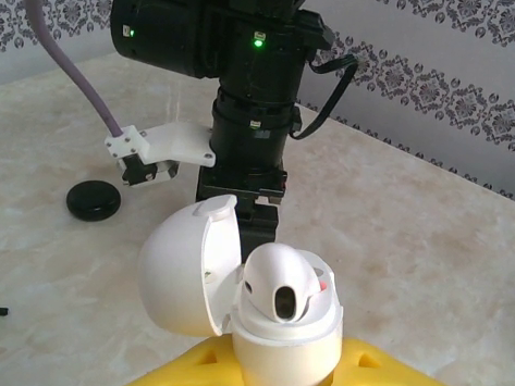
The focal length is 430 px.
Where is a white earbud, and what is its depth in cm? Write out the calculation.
Position in the image: (281, 282)
Endpoints: (248, 258), (307, 303)
Apparent size = sqrt((307 - 248)^2 + (303 - 258)^2) = 74 px
Real size ≈ 1.3 cm
Distance from the camera = focal length * real size / apparent size = 430 * 1.3 / 74 = 7.6 cm
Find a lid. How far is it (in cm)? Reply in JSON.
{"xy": [191, 254], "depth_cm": 7.0}
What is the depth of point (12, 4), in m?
0.540
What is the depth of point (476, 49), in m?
0.607
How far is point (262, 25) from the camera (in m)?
0.260
